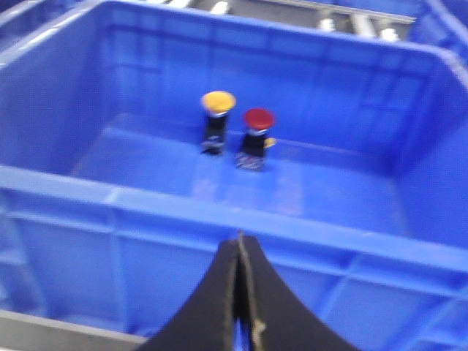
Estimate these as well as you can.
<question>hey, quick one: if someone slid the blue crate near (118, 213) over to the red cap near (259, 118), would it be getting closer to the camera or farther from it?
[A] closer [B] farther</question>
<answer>B</answer>
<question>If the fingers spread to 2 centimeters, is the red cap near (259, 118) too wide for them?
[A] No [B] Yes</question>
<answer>B</answer>
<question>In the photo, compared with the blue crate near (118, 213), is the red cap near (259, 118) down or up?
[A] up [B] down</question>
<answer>A</answer>
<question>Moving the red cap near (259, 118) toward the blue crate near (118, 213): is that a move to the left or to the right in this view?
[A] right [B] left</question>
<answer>B</answer>
